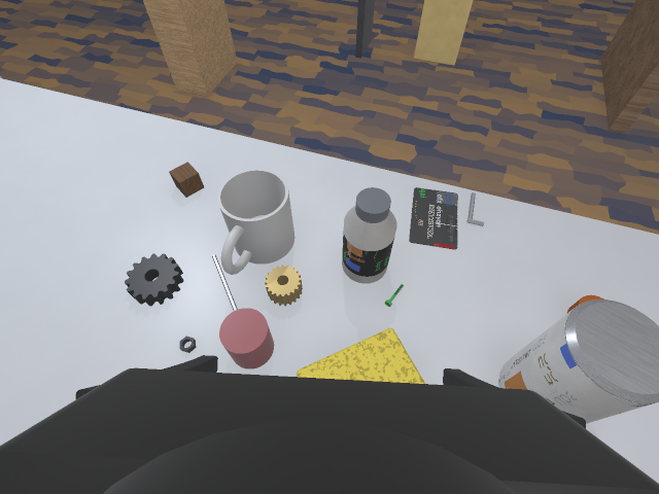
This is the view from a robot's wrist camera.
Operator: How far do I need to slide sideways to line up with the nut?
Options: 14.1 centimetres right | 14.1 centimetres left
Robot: 14.1 centimetres left
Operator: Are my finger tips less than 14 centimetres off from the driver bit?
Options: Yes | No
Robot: No
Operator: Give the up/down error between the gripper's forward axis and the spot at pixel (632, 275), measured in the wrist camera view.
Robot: 2.0 centimetres up.
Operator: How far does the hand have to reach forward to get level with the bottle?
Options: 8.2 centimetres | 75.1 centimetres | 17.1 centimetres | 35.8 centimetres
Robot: 17.1 centimetres
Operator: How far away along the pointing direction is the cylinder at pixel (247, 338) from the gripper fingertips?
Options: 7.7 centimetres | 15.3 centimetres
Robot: 15.3 centimetres
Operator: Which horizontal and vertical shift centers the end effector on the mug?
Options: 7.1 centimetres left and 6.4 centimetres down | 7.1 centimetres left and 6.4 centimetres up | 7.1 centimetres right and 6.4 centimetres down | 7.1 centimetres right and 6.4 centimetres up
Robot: 7.1 centimetres left and 6.4 centimetres up
